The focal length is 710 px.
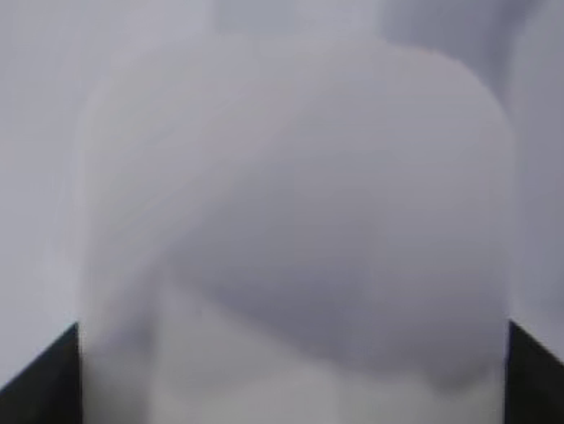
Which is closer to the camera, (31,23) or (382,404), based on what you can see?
(382,404)

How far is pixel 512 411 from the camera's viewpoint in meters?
0.098

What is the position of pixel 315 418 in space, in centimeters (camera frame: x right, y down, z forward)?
(0.5, 3.0, 10.1)

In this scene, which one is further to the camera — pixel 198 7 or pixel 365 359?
pixel 198 7

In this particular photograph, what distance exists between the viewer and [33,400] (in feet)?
0.293

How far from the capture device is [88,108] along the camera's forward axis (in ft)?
0.609

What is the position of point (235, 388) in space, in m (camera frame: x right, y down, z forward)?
(-0.007, 0.025, 0.101)

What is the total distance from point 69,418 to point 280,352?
0.030m

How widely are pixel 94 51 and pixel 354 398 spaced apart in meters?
0.120

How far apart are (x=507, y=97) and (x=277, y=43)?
0.194 ft

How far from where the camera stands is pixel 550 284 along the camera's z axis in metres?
0.185

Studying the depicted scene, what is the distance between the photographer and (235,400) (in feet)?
0.331

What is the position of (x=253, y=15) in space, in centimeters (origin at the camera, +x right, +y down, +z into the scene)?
(-0.7, -4.9, 17.7)

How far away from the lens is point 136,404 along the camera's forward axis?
4.02 inches

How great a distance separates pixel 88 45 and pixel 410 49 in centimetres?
8.1

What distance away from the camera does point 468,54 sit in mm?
176

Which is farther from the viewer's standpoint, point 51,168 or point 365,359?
point 51,168

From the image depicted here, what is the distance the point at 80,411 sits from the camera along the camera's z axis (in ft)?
0.334

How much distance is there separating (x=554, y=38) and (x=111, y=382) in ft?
0.440

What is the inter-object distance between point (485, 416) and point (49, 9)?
14.2 centimetres

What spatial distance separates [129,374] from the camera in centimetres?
10.2
